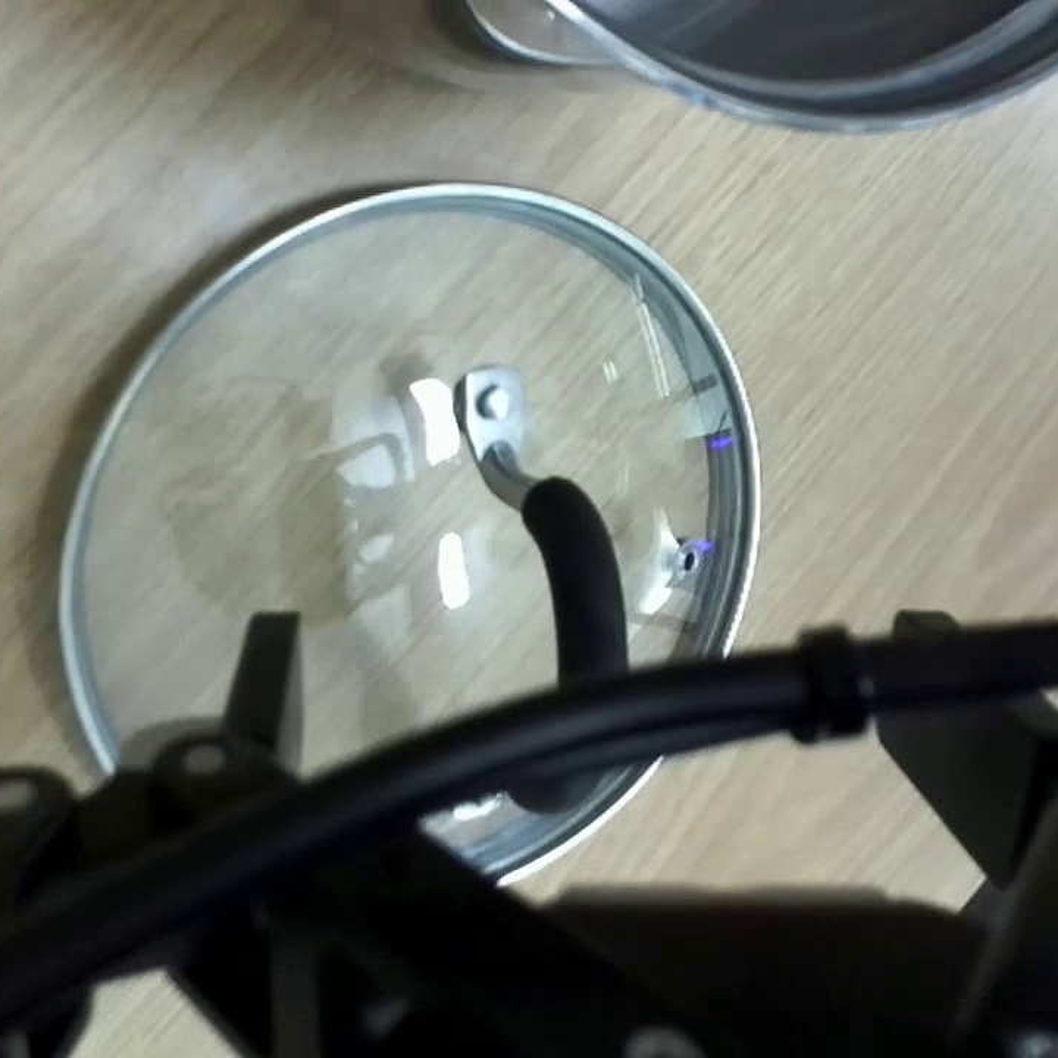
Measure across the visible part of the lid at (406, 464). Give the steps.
Physical size ≈ 16.5 cm
Opposite edges: (64, 565), (734, 368)
Size in pixels = sqrt((734 - 64)^2 + (565 - 368)^2) = 698 px
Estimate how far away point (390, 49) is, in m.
0.211
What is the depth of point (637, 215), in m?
0.246
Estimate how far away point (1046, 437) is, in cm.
32.3
